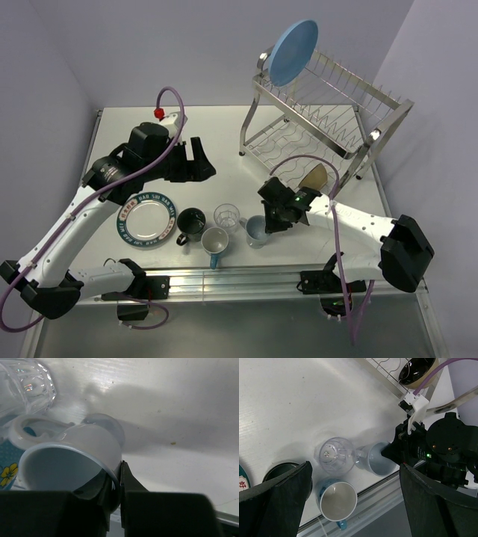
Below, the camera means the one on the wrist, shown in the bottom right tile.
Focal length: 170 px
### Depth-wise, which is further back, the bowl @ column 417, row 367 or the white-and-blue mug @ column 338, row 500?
bowl

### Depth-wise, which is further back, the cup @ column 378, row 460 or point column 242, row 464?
cup @ column 378, row 460

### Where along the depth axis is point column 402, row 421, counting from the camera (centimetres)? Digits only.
55.5

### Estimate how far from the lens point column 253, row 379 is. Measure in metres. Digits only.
0.367

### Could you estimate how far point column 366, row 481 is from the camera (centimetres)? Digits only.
50.2

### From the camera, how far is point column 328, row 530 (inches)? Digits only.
17.8

